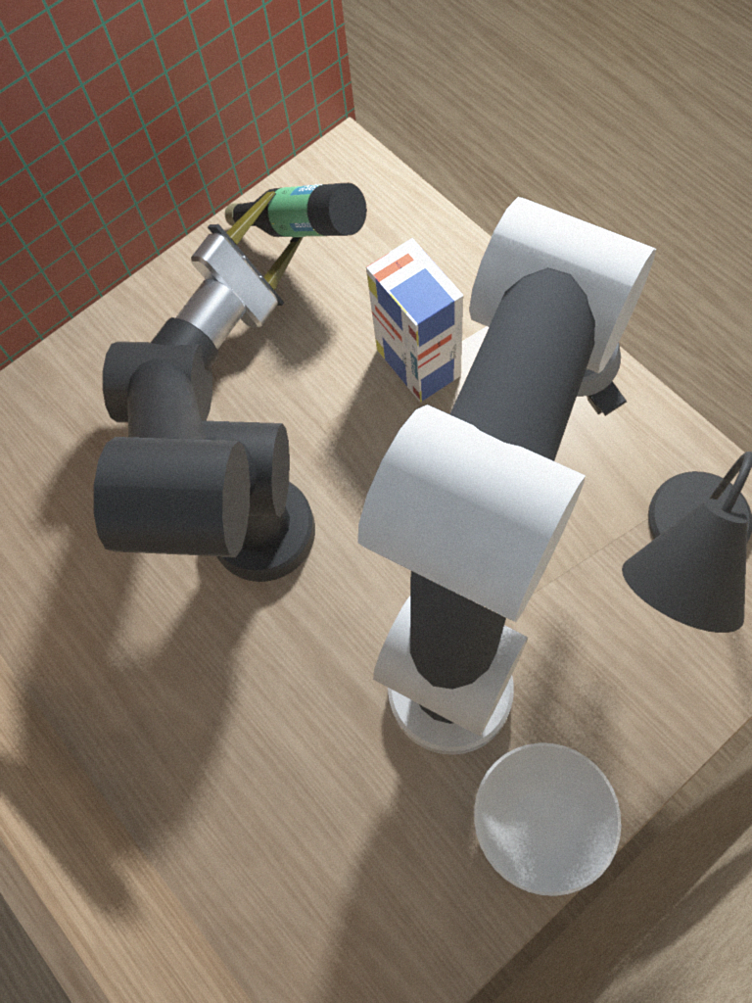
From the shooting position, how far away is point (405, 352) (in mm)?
1123

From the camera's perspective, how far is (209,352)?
3.696 ft

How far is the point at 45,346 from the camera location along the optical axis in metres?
1.267

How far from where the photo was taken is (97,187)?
3.778 ft

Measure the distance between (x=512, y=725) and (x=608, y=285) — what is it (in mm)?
526

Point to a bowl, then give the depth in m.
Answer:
[547, 819], 1.000 m

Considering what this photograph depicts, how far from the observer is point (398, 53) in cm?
233.5

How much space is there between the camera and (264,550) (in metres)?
1.100

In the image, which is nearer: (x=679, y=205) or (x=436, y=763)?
(x=436, y=763)

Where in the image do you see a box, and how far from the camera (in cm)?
(416, 318), 103.6 cm

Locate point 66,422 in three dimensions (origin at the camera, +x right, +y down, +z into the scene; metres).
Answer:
(-0.394, -0.100, 1.221)

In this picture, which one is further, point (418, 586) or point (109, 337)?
point (109, 337)

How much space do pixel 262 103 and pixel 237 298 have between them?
28.9 centimetres

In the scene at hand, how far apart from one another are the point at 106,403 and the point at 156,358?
0.255 feet

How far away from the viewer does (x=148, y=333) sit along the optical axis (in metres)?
1.263

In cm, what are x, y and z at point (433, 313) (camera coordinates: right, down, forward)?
(6.2, -20.2, 103.7)

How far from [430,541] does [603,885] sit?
1250mm

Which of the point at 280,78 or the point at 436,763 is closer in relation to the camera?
the point at 436,763

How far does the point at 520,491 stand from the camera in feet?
1.868
